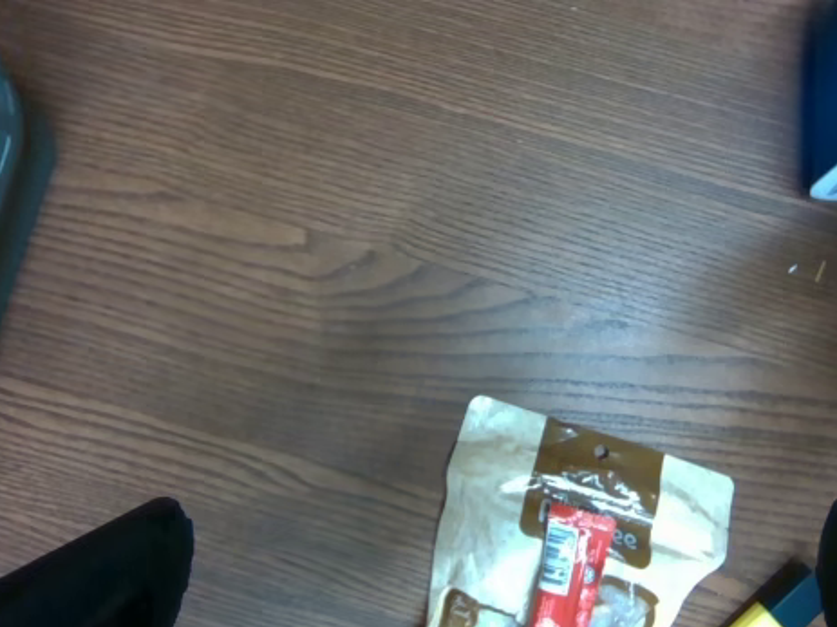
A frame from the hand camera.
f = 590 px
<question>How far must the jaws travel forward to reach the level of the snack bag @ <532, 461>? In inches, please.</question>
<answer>In the gripper's forward direction, the gap from the tips to the snack bag @ <532, 461> measures 7.2 in.</answer>
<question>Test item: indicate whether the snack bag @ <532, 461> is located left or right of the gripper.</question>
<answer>For alignment with the snack bag @ <532, 461>, the direction of travel is right.</answer>
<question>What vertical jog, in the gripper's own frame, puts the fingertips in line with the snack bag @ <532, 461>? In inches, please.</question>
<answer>The up/down offset of the snack bag @ <532, 461> from the tool axis, in the tool frame, is 5.2 in down.</answer>
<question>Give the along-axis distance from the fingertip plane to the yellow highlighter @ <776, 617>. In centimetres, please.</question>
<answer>Moving straight along its axis, the tool tip reaches the level of the yellow highlighter @ <776, 617> after 14.2 cm.</answer>
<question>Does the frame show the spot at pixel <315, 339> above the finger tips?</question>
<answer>Yes.</answer>
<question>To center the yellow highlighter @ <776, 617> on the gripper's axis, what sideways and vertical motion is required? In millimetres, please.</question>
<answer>To line the gripper up with the yellow highlighter @ <776, 617> in its own frame, it should move 151 mm to the right and 206 mm down.</answer>
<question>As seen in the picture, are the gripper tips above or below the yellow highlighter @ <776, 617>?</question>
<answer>The gripper tips appear above the yellow highlighter @ <776, 617> in the picture.</answer>
